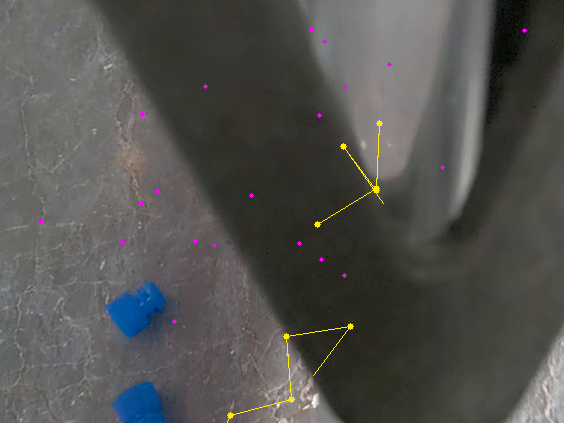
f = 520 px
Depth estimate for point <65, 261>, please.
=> 268 millimetres
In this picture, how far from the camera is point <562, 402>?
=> 165 millimetres
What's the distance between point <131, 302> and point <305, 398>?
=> 86 millimetres
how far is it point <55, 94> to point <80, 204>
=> 76 millimetres
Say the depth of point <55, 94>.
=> 326 millimetres
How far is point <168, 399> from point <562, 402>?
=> 156 millimetres
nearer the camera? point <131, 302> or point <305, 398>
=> point <305, 398>
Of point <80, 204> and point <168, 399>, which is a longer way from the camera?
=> point <80, 204>
